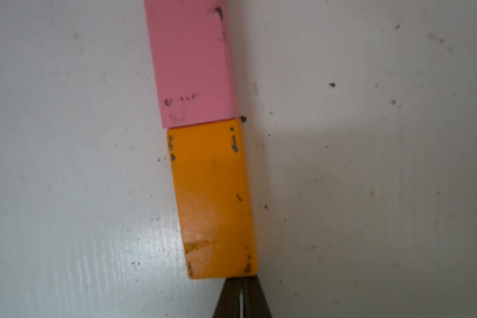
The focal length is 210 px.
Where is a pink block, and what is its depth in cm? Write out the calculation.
Position in the image: (184, 2)
Endpoints: (151, 52), (228, 41)
Size in pixels = sqrt((228 - 151)**2 + (52 - 41)**2) = 78 px
True size ~ 2.9 cm
Distance = focal length * true size / size in pixels = 210 * 2.9 / 78 = 7.8 cm
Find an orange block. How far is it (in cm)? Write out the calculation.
Position in the image: (205, 146)
Endpoints: (202, 124), (224, 277)
Size in pixels = sqrt((224 - 202)**2 + (277 - 124)**2) = 155 px
True size ~ 5.7 cm
Distance = focal length * true size / size in pixels = 210 * 5.7 / 155 = 7.7 cm
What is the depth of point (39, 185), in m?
0.106
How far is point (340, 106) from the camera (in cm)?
9.0
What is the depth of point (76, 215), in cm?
10.6
